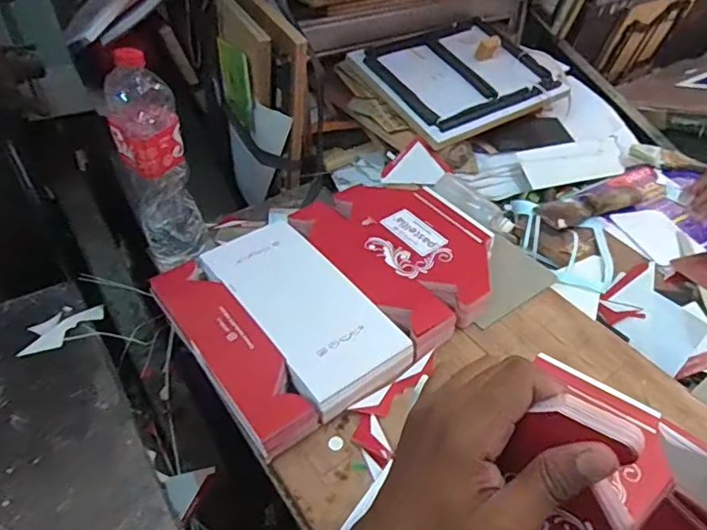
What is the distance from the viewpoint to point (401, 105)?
911 millimetres

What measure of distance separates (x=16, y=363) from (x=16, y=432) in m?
0.14

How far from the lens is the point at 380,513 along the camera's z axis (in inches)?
11.02

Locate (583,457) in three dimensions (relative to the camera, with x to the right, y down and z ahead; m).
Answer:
(0.107, 0.089, 0.243)

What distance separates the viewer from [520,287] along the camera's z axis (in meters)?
0.69

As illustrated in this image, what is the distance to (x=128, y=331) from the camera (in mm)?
710

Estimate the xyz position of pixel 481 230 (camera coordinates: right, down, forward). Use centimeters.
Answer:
(17.4, -4.7, 71.5)

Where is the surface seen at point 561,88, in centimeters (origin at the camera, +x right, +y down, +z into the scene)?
(39.2, -33.2, 98.2)

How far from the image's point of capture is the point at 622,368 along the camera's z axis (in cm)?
59.4

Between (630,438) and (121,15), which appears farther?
(121,15)

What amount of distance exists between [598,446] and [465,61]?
908 mm

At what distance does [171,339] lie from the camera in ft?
2.31

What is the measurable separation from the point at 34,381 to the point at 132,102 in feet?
1.12

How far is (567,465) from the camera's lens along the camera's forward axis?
24.5cm

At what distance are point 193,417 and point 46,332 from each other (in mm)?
222

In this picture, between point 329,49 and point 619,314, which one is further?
point 329,49

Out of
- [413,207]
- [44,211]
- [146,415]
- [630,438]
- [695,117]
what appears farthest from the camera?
[695,117]

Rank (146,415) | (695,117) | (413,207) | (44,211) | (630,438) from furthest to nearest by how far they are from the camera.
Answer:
(695,117) → (44,211) → (413,207) → (146,415) → (630,438)

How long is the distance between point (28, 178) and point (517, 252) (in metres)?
0.72

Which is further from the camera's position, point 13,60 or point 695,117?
point 695,117

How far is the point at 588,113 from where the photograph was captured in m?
1.05

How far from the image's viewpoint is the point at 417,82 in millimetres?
936

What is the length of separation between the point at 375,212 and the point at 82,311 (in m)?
0.41
